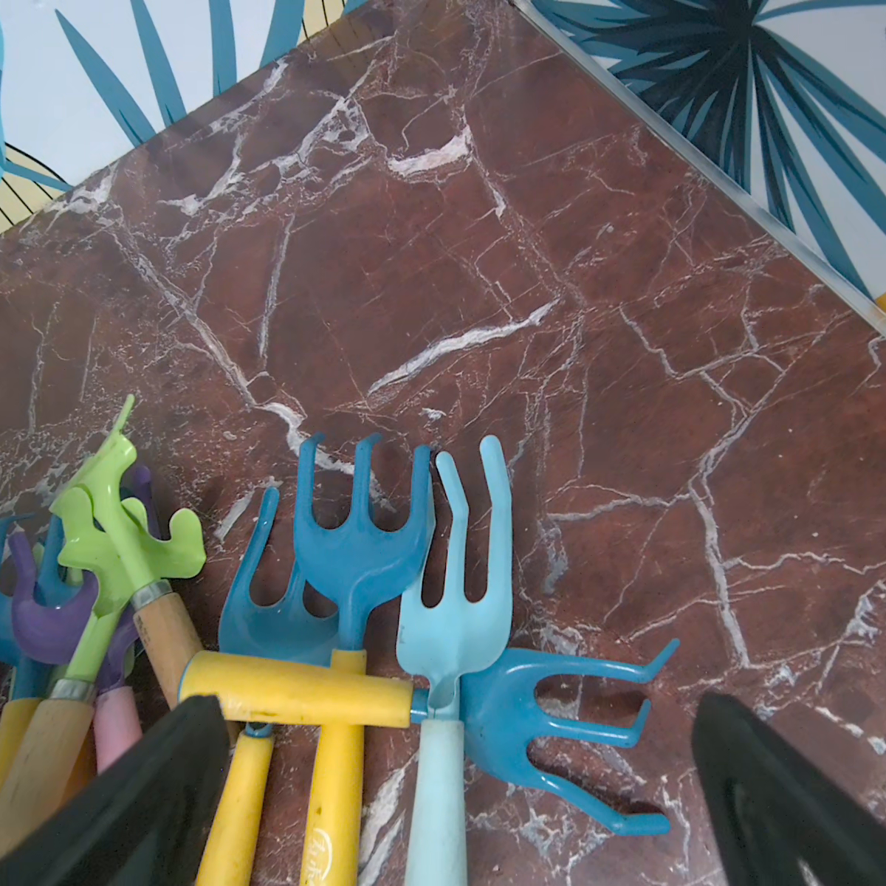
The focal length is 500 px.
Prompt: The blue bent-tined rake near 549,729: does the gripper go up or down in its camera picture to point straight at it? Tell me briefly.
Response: Should be down.

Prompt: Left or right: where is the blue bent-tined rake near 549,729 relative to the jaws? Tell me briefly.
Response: Hmm, right.

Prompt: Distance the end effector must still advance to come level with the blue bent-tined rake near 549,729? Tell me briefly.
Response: Around 8.0 centimetres to go.

